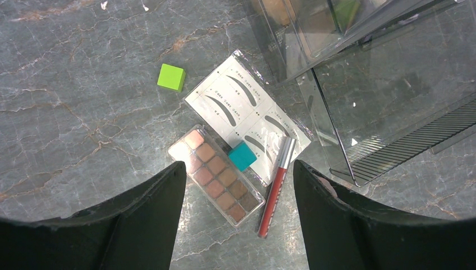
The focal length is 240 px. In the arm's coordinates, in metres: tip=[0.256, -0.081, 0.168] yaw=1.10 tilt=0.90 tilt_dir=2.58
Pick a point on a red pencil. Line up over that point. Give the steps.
Red pencil: at (276, 186)
Going straight down, the gripper lands at: (227, 152)
Offset right in the image ≈ 0.061 m
Offset up in the image ≈ -0.044 m
Image right, in the arm's axes = (cos(yaw), sin(yaw)) = (cos(1.10), sin(1.10)) = (0.454, 0.891)
Image up, in the arm's axes = (-sin(yaw), cos(yaw)) = (-0.891, 0.454)
Move = offset right * image right + offset up * image up = 0.061 * (0.454, 0.891) + (-0.044) * (-0.891, 0.454) = (0.067, 0.034) m
Target = tip + move = (0.256, -0.081) + (0.067, 0.034) = (0.323, -0.047) m
Length of the move = sqrt(0.067^2 + 0.034^2) = 0.075 m
Lined up before moving (within 0.02 m)? 0.075 >= 0.02, so no
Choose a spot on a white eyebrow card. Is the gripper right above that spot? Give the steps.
White eyebrow card: at (247, 107)
Going straight down, the gripper lands at: (227, 152)
Offset right in the image ≈ 0.027 m
Offset up in the image ≈ 0.055 m
Image right, in the arm's axes = (cos(yaw), sin(yaw)) = (cos(1.10), sin(1.10)) = (0.454, 0.891)
Image up, in the arm's axes = (-sin(yaw), cos(yaw)) = (-0.891, 0.454)
Move = offset right * image right + offset up * image up = 0.027 * (0.454, 0.891) + 0.055 * (-0.891, 0.454) = (-0.037, 0.049) m
Target = tip + move = (0.256, -0.081) + (-0.037, 0.049) = (0.219, -0.032) m
Length of the move = sqrt((-0.037)^2 + 0.049^2) = 0.061 m
Lined up (within 0.02 m)? 0.061 >= 0.02, so no
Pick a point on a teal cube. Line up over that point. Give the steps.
Teal cube: at (242, 156)
Going straight down, the gripper lands at: (227, 152)
Offset right in the image ≈ 0.017 m
Offset up in the image ≈ -0.004 m
Image right, in the arm's axes = (cos(yaw), sin(yaw)) = (cos(1.10), sin(1.10)) = (0.454, 0.891)
Image up, in the arm's axes = (-sin(yaw), cos(yaw)) = (-0.891, 0.454)
Move = offset right * image right + offset up * image up = 0.017 * (0.454, 0.891) + (-0.004) * (-0.891, 0.454) = (0.011, 0.013) m
Target = tip + move = (0.256, -0.081) + (0.011, 0.013) = (0.267, -0.068) m
Length of the move = sqrt(0.011^2 + 0.013^2) = 0.017 m
Lined up before moving (within 0.02 m)? 0.017 < 0.02, so yes
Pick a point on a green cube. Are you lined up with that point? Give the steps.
Green cube: at (170, 76)
Going straight down, the gripper lands at: (227, 152)
Offset right in the image ≈ -0.063 m
Offset up in the image ≈ 0.087 m
Image right, in the arm's axes = (cos(yaw), sin(yaw)) = (cos(1.10), sin(1.10)) = (0.454, 0.891)
Image up, in the arm's axes = (-sin(yaw), cos(yaw)) = (-0.891, 0.454)
Move = offset right * image right + offset up * image up = -0.063 * (0.454, 0.891) + 0.087 * (-0.891, 0.454) = (-0.106, -0.017) m
Target = tip + move = (0.256, -0.081) + (-0.106, -0.017) = (0.150, -0.098) m
Length of the move = sqrt((-0.106)^2 + (-0.017)^2) = 0.107 m
Lined up (within 0.02 m)? 0.107 >= 0.02, so no
